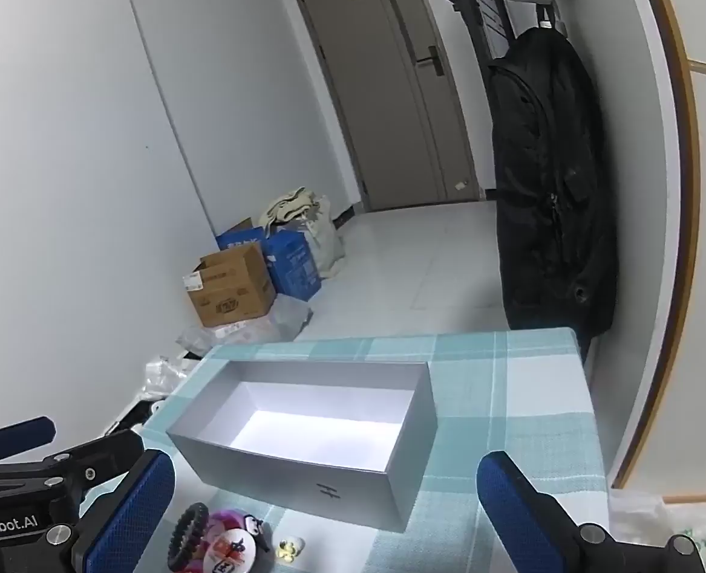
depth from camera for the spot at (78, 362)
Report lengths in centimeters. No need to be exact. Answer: 88 centimeters.
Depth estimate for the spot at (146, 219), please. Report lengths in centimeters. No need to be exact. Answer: 116 centimeters.
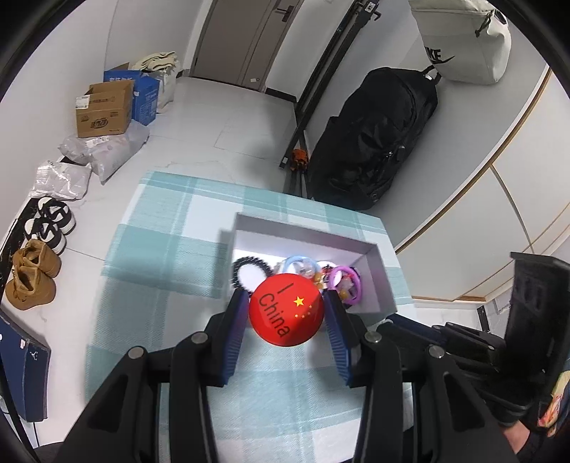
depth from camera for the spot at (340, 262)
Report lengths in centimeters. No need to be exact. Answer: 29 centimeters.
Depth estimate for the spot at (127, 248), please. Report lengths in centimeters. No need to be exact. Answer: 20 centimeters.
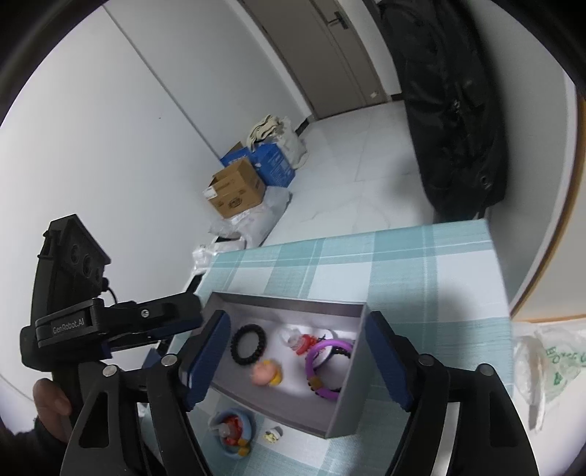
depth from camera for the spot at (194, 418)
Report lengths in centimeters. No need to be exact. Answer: 20 centimeters.
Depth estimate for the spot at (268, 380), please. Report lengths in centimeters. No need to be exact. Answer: 19 centimeters.
